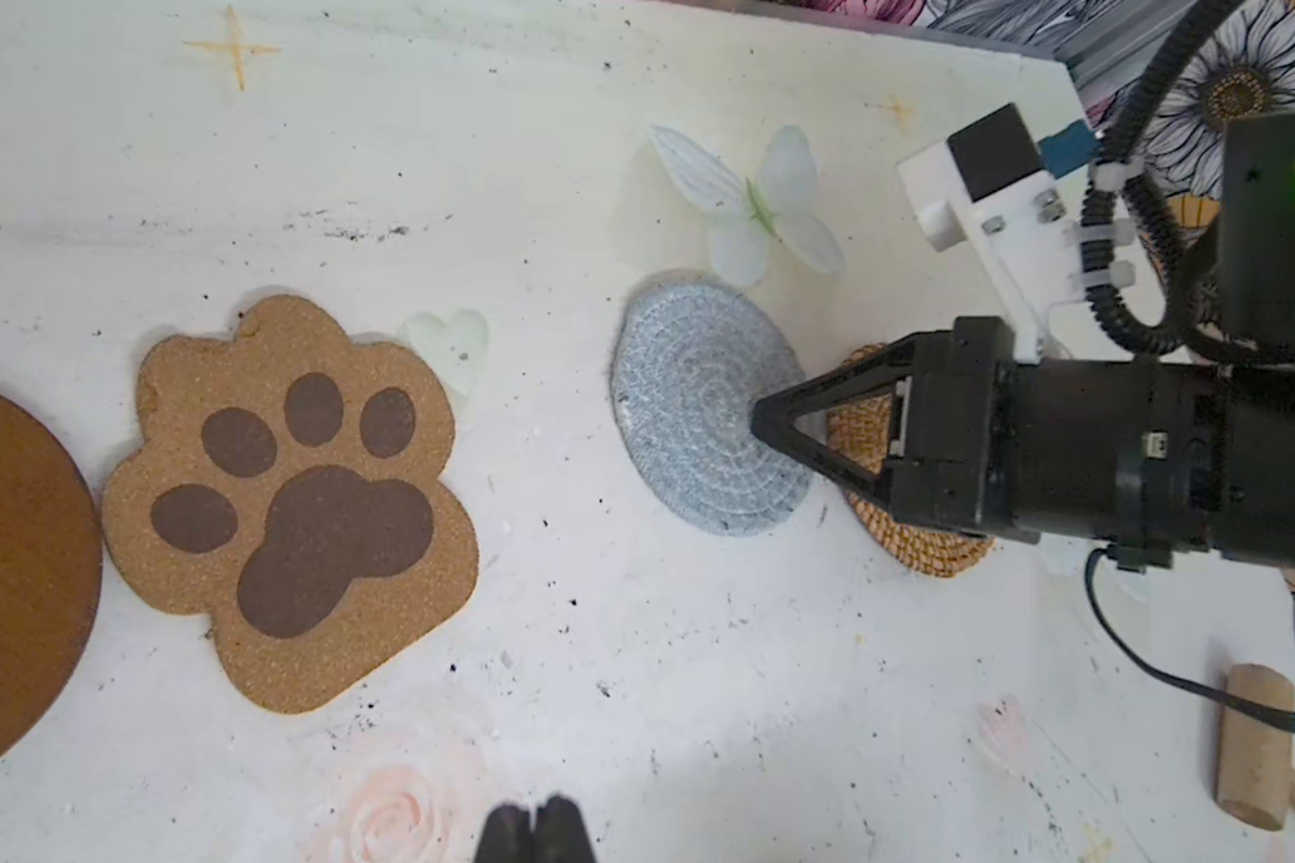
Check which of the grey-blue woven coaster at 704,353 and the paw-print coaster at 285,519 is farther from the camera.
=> grey-blue woven coaster
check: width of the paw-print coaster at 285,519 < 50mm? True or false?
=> false
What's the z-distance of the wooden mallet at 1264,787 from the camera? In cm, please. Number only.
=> 41.5
